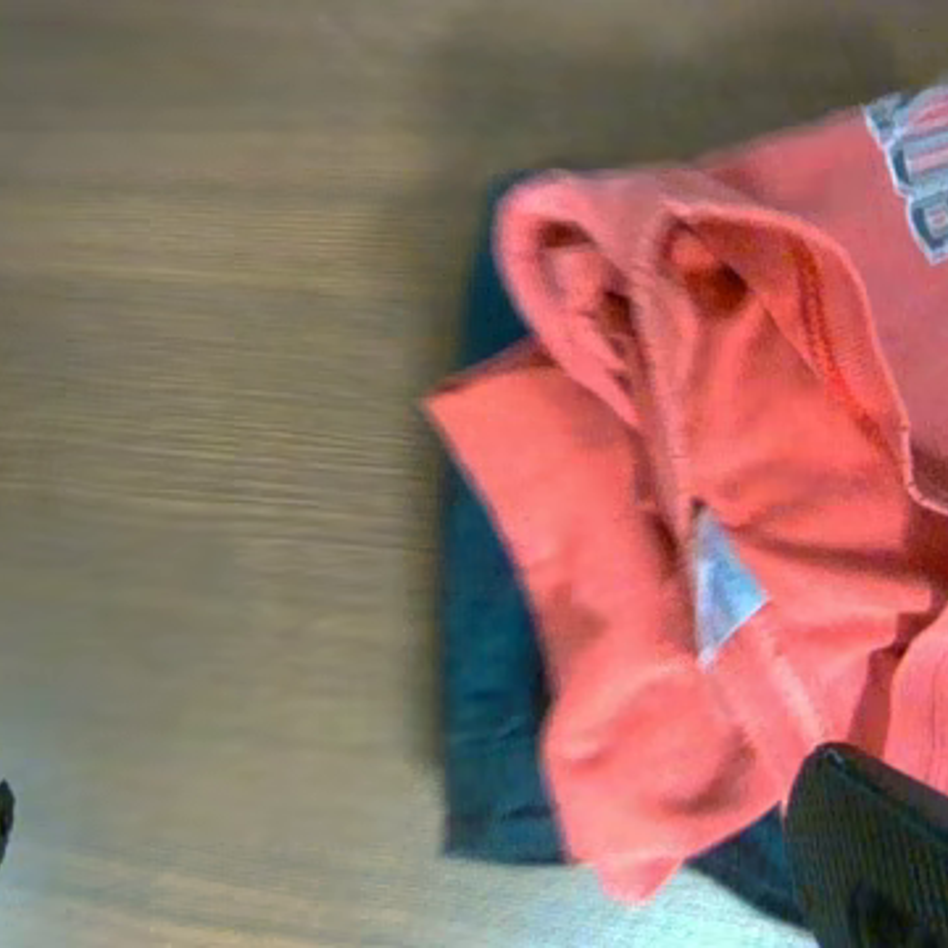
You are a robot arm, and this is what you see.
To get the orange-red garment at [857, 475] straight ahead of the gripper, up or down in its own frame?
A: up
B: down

B

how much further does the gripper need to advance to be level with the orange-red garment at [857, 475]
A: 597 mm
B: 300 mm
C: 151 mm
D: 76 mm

C

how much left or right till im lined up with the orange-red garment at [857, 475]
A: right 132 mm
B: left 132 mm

A

